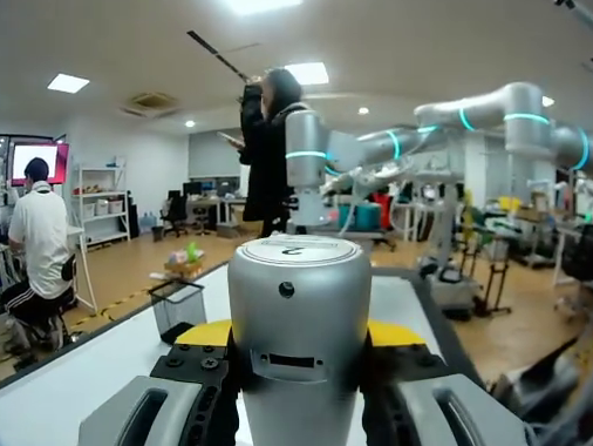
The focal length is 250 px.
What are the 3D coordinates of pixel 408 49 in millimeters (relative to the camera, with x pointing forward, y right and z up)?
(2096, 1253, 1953)

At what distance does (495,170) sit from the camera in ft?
11.216

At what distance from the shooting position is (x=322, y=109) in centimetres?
431.1

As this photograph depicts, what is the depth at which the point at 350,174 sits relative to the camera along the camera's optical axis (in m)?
1.706

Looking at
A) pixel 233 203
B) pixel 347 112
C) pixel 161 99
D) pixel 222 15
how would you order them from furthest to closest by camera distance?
pixel 233 203 → pixel 347 112 → pixel 161 99 → pixel 222 15

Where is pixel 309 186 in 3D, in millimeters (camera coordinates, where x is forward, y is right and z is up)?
(586, 32, 88)

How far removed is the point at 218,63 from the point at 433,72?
2.816 meters

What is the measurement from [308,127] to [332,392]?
1.874 ft

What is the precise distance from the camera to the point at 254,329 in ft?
0.239

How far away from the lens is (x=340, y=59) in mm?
2561

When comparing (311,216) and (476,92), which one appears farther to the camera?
(476,92)

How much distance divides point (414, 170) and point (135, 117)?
5.224 meters

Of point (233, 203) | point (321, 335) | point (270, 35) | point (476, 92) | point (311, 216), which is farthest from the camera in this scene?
point (233, 203)

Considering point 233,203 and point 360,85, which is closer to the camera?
point 360,85

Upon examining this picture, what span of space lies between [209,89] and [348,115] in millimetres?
2725

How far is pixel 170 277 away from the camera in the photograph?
2.634m

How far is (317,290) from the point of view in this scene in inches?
2.70

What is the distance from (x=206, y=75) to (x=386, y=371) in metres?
3.747

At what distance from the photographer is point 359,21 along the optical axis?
1.733 meters

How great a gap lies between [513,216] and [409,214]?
218.4 cm

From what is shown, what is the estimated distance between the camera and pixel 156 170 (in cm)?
509.4

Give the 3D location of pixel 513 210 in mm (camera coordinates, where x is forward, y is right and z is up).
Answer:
(3139, 3832, 181)

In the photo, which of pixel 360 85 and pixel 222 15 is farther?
pixel 360 85
